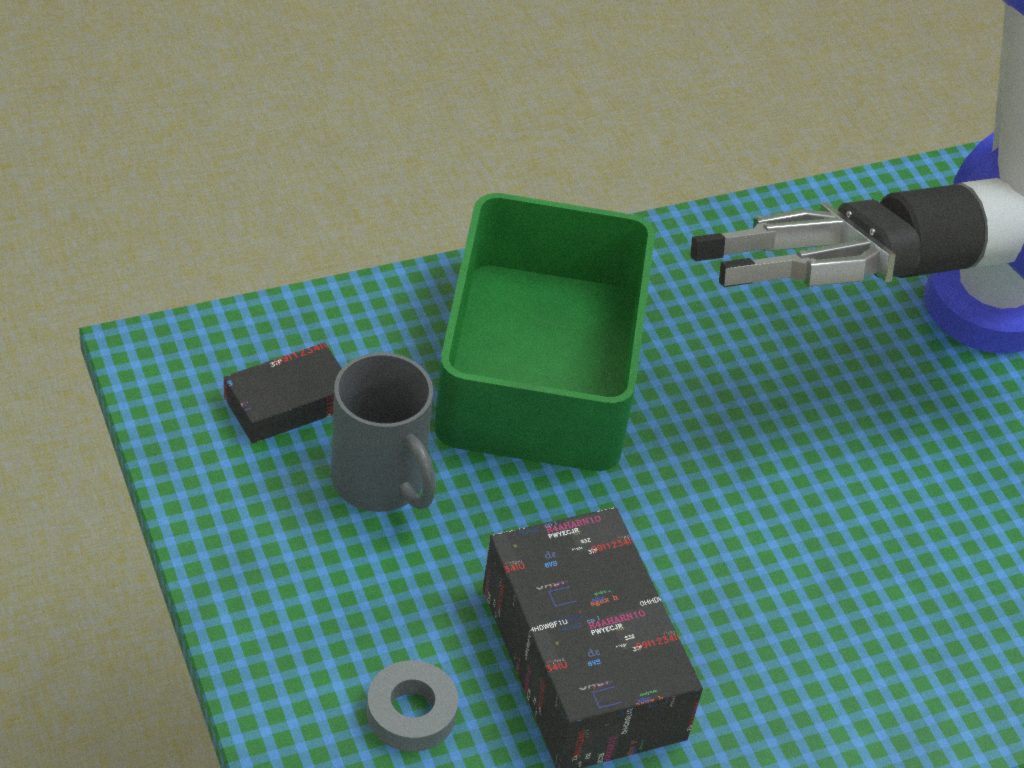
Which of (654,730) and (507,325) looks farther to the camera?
(507,325)

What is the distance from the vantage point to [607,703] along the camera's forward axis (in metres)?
1.406

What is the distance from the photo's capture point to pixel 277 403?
161.4cm

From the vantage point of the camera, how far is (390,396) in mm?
1591

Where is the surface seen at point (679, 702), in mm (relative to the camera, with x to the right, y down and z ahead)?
(117, 223, 1426)

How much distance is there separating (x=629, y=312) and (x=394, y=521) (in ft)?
1.004

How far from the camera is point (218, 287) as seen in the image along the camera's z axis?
2.629 metres

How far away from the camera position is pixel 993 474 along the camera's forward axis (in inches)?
65.78

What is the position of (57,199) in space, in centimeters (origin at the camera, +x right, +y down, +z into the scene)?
(-60.4, -24.5, 270.8)

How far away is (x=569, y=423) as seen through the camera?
5.232 feet

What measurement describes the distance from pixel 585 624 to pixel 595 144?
1522mm

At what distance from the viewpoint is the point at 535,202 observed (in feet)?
5.618

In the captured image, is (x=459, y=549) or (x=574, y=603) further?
(x=459, y=549)

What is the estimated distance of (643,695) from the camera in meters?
1.413

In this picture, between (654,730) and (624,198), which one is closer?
(654,730)

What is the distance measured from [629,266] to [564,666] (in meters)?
0.446

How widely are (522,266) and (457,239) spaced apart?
968 mm

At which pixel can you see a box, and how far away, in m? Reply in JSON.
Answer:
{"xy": [283, 392], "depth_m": 1.622}
